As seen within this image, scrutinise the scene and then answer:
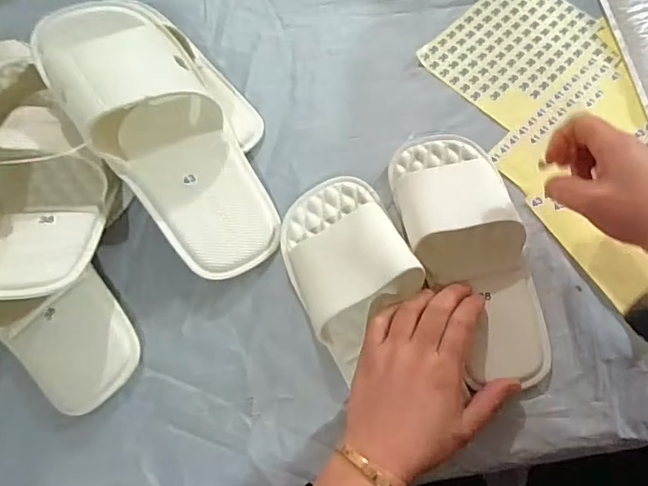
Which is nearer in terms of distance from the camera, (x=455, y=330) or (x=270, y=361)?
(x=455, y=330)

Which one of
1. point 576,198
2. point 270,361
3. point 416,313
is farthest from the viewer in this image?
point 270,361

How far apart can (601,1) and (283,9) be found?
34.7 cm

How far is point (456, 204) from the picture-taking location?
0.41m

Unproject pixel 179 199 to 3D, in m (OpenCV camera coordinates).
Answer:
(-0.121, -0.039, 0.467)

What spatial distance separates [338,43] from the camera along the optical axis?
1.754ft

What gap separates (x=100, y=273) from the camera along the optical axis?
1.615ft

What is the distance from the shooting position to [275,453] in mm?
418

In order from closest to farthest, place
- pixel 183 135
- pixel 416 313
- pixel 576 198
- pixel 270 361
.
pixel 576 198 < pixel 416 313 < pixel 270 361 < pixel 183 135

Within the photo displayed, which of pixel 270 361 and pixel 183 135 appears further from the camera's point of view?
pixel 183 135

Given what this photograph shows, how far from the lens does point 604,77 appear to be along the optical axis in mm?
462

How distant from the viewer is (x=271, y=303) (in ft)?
1.49

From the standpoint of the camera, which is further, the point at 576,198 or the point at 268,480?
the point at 268,480

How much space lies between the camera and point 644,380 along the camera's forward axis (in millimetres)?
372

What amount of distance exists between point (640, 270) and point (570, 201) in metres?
0.11

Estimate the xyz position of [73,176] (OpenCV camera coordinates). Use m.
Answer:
(-0.221, -0.062, 0.499)

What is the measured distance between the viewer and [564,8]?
0.50 m

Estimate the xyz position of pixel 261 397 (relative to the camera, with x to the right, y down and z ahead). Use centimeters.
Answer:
(-4.6, 12.4, 43.2)

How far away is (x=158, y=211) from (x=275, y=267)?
0.357 ft

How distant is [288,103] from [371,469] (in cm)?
34.8

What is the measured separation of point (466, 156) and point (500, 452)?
0.25m

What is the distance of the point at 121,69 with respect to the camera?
0.46 metres

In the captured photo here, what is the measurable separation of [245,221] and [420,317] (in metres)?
0.18
